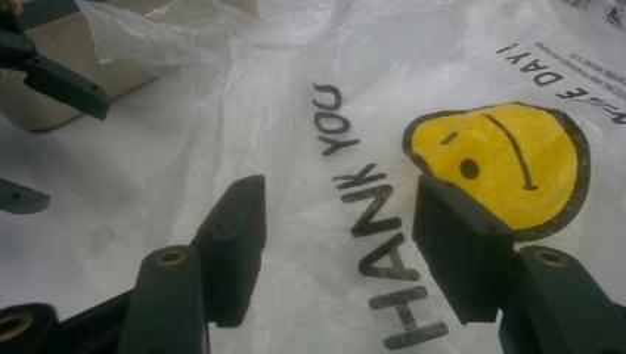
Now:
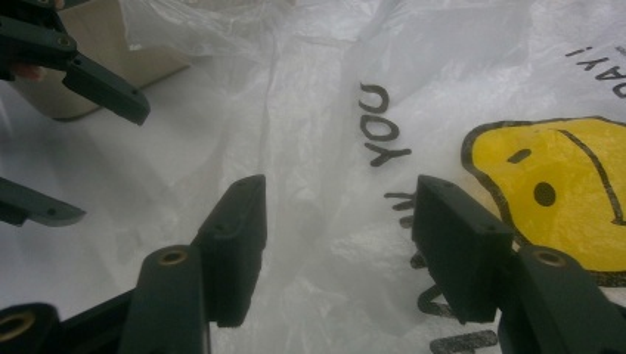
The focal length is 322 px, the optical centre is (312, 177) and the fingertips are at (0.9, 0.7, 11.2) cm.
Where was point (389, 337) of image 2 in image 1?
[333, 297]
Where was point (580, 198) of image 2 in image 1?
[499, 170]
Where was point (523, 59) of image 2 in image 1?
[461, 57]
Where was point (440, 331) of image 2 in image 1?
[379, 290]
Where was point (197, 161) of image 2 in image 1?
[165, 161]
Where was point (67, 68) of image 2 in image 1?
[27, 68]
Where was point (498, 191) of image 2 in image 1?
[428, 167]
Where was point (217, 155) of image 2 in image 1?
[184, 154]
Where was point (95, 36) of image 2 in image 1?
[66, 50]
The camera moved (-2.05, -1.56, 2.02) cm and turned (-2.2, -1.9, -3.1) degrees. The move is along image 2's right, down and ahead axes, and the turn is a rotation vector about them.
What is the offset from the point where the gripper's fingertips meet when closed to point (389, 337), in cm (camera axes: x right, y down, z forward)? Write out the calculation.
Same point in image 1: (333, 297)
Lens distortion: small
Without the rotation = (333, 297) rotated by (2.2, 1.9, 3.1) degrees = (337, 285)
Shift in x = 337 - 389 = -52 px
Pixels from centre = 337 - 312 = 25 px
Depth = (focal length * move right - pixels from centre * move ahead) / shift = (322 * (-2.05) - 25 * 2.02) / (-52) = (-660.1 - 50.5) / (-52) = -710.6 / (-52) = 13.7 cm
Right of the camera = (x - centre x) * depth / focal length = (389 - 312) * 13.7 / 322 = 3.3 cm
Down from the camera = (y - centre y) * depth / focal length = (337 - 177) * 13.7 / 322 = 6.8 cm
Offset = (right, down, depth) - fingertips = (3.3, 6.8, 13.7) - (0.9, 0.7, 11.2) = (2.4, 6.1, 2.5) cm
Between the fingers? no
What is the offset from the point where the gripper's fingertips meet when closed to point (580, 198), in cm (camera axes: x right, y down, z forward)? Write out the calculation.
Same point in image 1: (499, 170)
Lens distortion: small
Without the rotation = (499, 170) rotated by (2.2, 1.9, 3.1) degrees = (514, 168)
Shift in x = 514 - 580 = -66 px
Pixels from centre = 514 - 312 = 202 px
Depth = (focal length * move right - pixels from centre * move ahead) / shift = (322 * (-2.05) - 202 * 2.02) / (-66) = (-660.1 - 408.04) / (-66) = -1068.14 / (-66) = 16.2 cm
Right of the camera = (x - centre x) * depth / focal length = (580 - 312) * 16.2 / 322 = 13.5 cm
Down from the camera = (y - centre y) * depth / focal length = (198 - 177) * 16.2 / 322 = 1.1 cm
Offset = (right, down, depth) - fingertips = (13.5, 1.1, 16.2) - (0.9, 0.7, 11.2) = (12.6, 0.4, 5.0) cm
Between the fingers? no
